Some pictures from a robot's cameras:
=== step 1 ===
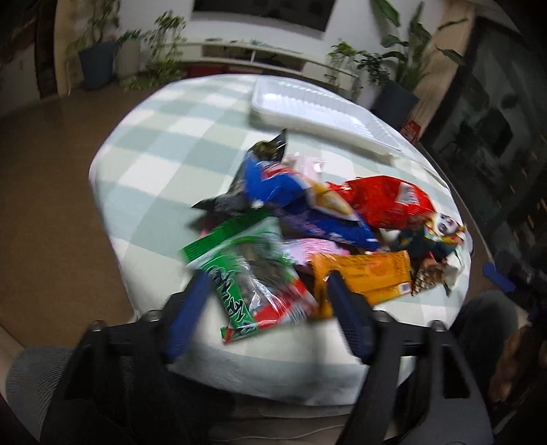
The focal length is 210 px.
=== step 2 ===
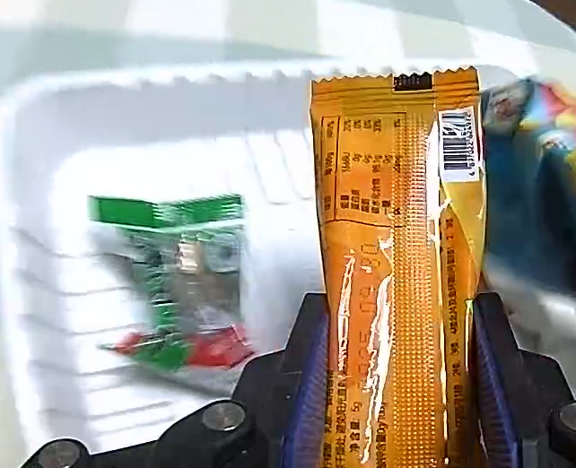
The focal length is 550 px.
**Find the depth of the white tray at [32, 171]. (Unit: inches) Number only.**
8.7

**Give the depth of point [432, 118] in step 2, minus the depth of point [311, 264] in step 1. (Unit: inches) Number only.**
-1.1

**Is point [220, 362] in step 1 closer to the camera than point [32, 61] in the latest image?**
yes

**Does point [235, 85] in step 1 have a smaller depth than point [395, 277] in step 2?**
no

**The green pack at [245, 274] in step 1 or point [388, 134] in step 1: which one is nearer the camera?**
green pack at [245, 274] in step 1

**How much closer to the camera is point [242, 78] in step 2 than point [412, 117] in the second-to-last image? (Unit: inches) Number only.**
71.5

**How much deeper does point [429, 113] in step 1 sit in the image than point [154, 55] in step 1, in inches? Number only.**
23.1

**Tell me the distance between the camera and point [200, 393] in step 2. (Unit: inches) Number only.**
8.5

